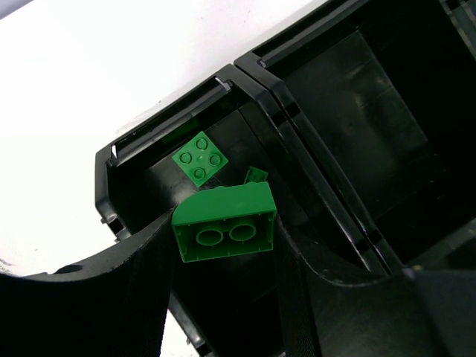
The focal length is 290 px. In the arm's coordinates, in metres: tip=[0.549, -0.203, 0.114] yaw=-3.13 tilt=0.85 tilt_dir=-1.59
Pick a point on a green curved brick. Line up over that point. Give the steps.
Green curved brick: at (222, 219)
Spot straight below the gripper: (225, 214)
Error right in the picture ≈ -0.001 m
Error up in the picture ≈ 0.000 m
Picture right, in the arm's axes = (cos(yaw), sin(yaw)) = (cos(-3.13), sin(-3.13)) = (-1.000, -0.012)
Picture up, in the arm's axes = (-sin(yaw), cos(yaw)) = (0.012, -1.000)
Move = error right × picture right + error up × picture up = -0.001 × (-1.000, -0.012) + 0.000 × (0.012, -1.000) = (0.001, 0.000) m
New position = tip + move = (0.549, -0.203) + (0.001, 0.000) = (0.550, -0.203) m
Length of the move = √(0.001² + 0.000²) = 0.001 m
Lined up before the move (within 0.02 m)? 0.001 < 0.02, so yes
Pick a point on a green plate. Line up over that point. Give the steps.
Green plate: at (199, 158)
Spot straight below the gripper: (225, 214)
Error right in the picture ≈ -0.021 m
Error up in the picture ≈ 0.031 m
Picture right, in the arm's axes = (cos(yaw), sin(yaw)) = (cos(-3.13), sin(-3.13)) = (-1.000, -0.012)
Picture up, in the arm's axes = (-sin(yaw), cos(yaw)) = (0.012, -1.000)
Move = error right × picture right + error up × picture up = -0.021 × (-1.000, -0.012) + 0.031 × (0.012, -1.000) = (0.021, -0.031) m
New position = tip + move = (0.549, -0.203) + (0.021, -0.031) = (0.570, -0.234) m
Length of the move = √(0.021² + (-0.031)²) = 0.037 m
Lined up before the move (within 0.02 m)? 0.037 ≥ 0.02, so no
